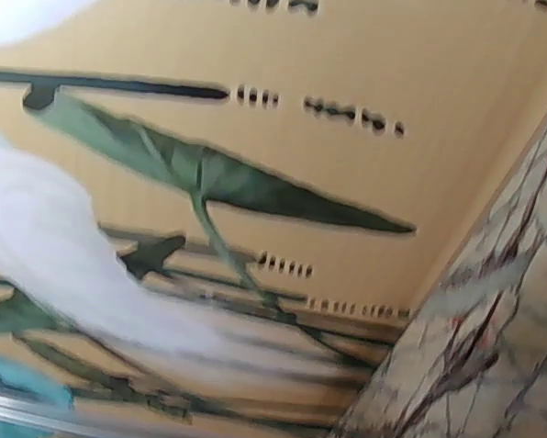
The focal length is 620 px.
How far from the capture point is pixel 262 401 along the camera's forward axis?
2.647ft

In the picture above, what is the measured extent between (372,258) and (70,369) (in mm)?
462

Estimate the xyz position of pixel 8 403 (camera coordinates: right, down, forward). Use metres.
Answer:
(-0.420, 0.271, 0.867)

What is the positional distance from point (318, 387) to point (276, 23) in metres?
0.493

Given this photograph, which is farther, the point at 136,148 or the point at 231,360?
the point at 231,360

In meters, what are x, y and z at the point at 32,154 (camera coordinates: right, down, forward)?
(-0.219, -0.064, 0.528)

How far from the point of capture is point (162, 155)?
0.519 metres

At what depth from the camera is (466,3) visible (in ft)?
1.283

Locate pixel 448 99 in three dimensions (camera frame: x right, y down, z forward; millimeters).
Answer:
(130, -94, 451)

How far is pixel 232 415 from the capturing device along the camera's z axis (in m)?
0.842

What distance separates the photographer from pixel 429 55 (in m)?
0.426

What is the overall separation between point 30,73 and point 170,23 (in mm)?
129

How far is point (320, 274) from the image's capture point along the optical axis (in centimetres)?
60.7

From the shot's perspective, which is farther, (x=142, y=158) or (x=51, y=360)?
(x=51, y=360)

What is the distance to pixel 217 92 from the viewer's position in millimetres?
470

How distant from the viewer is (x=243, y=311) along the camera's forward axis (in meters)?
0.667

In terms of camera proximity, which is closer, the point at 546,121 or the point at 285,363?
the point at 546,121

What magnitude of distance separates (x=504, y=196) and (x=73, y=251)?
1.383 ft

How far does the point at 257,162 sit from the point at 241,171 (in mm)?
17

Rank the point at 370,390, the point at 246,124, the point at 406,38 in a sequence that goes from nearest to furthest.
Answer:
the point at 406,38, the point at 246,124, the point at 370,390

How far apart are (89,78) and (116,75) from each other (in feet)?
0.077

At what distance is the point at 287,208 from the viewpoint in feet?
1.804

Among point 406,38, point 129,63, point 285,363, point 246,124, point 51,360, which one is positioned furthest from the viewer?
point 51,360
